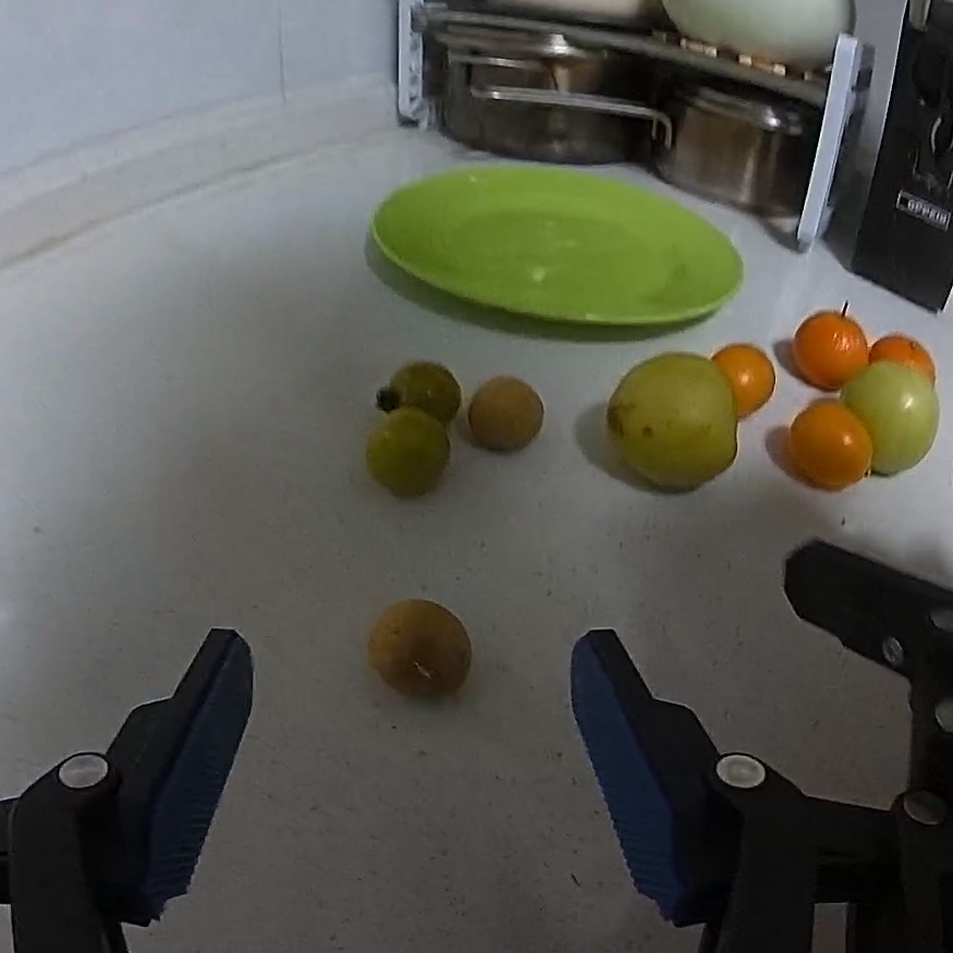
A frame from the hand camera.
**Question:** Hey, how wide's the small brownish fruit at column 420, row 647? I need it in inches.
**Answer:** About 1.1 inches.

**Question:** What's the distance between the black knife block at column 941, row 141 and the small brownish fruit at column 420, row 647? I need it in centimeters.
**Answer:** They're about 46.5 centimeters apart.

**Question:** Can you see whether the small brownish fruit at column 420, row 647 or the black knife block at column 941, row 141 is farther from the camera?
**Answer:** the black knife block

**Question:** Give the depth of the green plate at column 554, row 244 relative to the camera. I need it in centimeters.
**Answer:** Maybe 39.0 centimeters.

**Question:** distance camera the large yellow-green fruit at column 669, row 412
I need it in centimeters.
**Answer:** Maybe 22.0 centimeters.

